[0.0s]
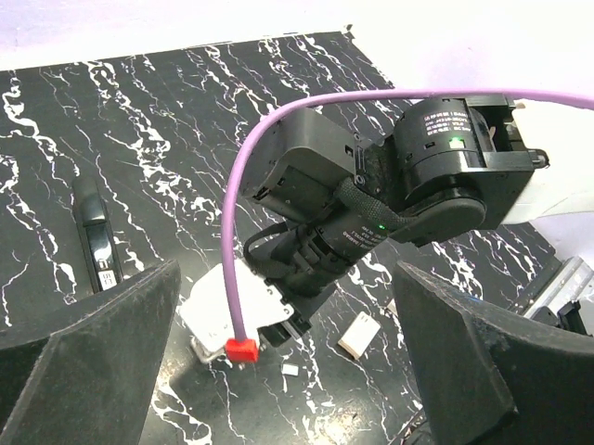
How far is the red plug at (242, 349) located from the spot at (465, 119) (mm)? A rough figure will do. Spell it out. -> one hundred ninety-two millimetres
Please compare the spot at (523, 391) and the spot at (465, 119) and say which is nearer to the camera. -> the spot at (523, 391)
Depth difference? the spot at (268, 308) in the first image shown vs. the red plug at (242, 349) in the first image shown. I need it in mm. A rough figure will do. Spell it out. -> fifty-eight millimetres
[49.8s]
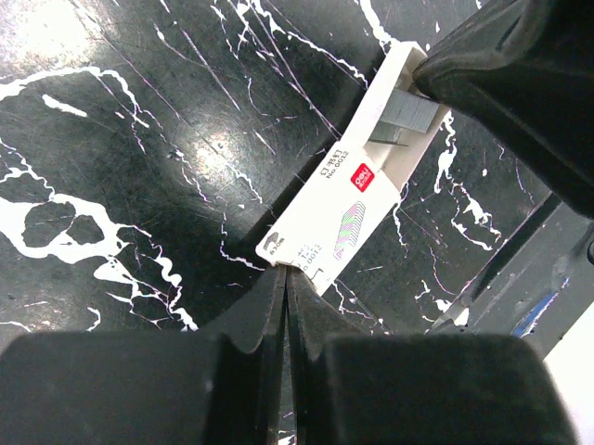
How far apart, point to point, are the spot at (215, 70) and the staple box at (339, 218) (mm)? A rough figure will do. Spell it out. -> sixty-six millimetres
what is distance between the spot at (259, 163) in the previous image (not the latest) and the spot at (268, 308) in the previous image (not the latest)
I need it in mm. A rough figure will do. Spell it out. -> one hundred thirteen millimetres
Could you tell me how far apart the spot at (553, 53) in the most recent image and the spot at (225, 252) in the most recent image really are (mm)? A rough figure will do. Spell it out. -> one hundred eleven millimetres
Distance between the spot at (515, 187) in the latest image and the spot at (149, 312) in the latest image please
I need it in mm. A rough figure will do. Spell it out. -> one hundred ninety-seven millimetres
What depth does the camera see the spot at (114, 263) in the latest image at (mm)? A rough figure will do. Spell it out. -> one hundred twenty-three millimetres
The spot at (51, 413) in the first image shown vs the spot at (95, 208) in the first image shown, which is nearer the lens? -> the spot at (51, 413) in the first image shown
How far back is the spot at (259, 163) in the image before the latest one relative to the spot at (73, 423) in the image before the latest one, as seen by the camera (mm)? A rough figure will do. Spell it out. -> one hundred fifty-six millimetres
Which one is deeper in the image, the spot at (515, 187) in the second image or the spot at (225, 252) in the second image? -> the spot at (515, 187) in the second image
